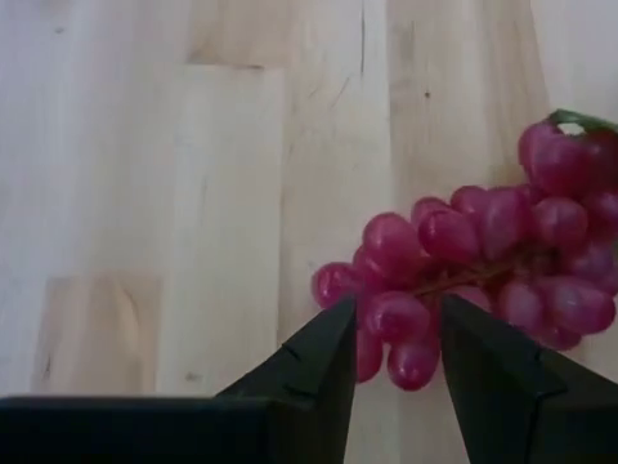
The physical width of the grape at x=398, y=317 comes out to 0.8 inches.
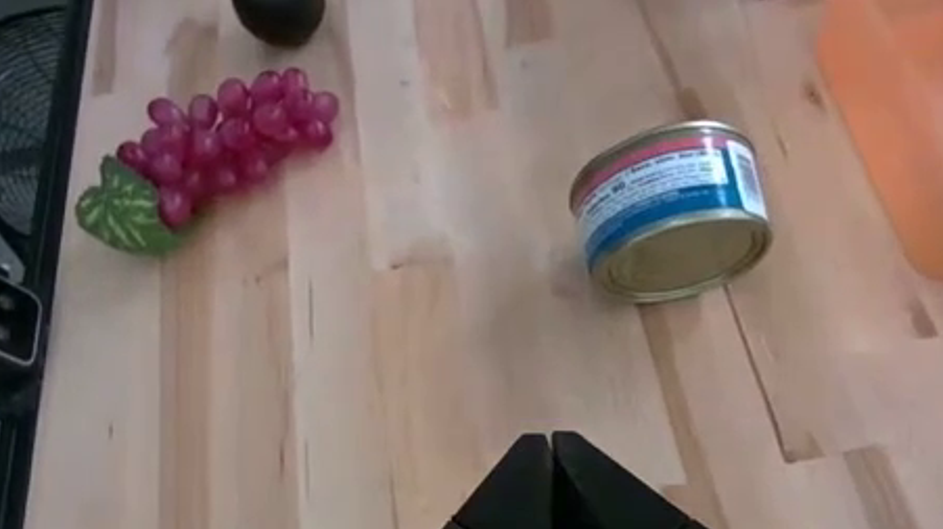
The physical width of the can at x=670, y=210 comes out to 2.9 inches.
